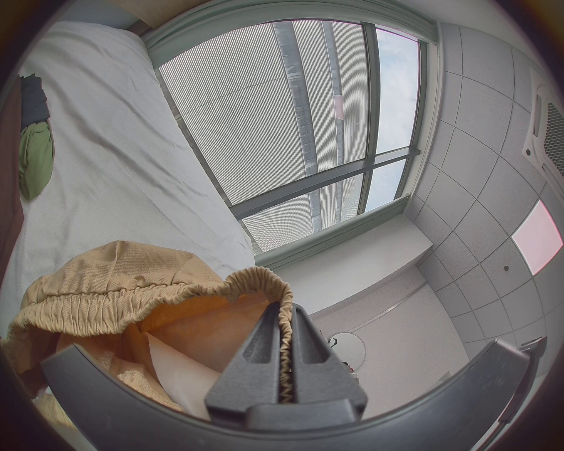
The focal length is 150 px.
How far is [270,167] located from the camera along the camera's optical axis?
1.353m

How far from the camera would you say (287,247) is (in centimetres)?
195.2

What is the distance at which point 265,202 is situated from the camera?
1.471 m

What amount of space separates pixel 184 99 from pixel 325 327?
10.585ft

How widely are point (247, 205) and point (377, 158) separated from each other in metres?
1.625

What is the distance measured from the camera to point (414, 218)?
2.120 metres

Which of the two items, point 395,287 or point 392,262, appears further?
point 395,287

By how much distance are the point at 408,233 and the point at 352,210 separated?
116.9 centimetres

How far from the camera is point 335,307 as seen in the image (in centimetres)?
198.5

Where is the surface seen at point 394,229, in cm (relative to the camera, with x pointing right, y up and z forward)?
(191.7, -7.4, 221.0)

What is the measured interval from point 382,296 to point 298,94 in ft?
10.155

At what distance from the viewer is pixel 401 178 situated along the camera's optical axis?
197.2cm

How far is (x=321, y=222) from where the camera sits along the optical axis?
198.9cm

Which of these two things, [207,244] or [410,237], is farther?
[410,237]

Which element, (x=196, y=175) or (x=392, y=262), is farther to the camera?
(x=392, y=262)

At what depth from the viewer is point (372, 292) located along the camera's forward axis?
7.346 feet

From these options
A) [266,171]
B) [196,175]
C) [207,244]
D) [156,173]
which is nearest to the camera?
[156,173]

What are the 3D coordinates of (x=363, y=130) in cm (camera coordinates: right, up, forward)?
(86.8, 100.9, 132.6)

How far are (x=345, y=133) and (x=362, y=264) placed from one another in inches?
68.02

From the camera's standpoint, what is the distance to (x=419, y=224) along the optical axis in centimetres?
204.8

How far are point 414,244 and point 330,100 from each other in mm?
2406

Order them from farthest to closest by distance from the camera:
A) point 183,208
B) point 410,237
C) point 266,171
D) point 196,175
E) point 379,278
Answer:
point 410,237 → point 379,278 → point 266,171 → point 196,175 → point 183,208

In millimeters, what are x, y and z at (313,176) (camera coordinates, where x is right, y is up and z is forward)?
(334, 526, 1555)
